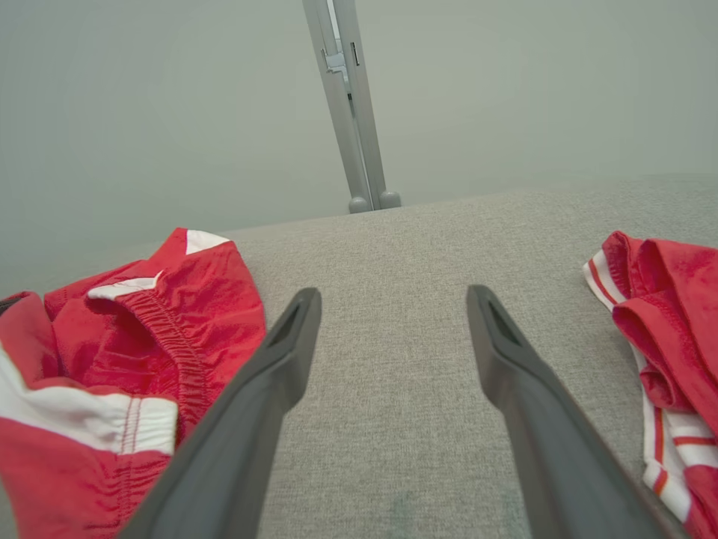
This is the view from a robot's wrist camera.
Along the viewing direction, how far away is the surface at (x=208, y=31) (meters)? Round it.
I'd estimate 0.52 meters.
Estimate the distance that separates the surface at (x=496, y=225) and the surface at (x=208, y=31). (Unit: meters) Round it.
I get 0.49 meters.
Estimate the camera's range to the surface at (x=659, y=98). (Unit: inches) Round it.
Its depth is about 20 inches.
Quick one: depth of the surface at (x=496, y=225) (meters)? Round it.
Somewhere near 0.32 meters.
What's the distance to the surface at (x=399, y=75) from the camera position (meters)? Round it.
Its depth is about 0.53 meters.
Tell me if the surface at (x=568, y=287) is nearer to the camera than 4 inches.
no
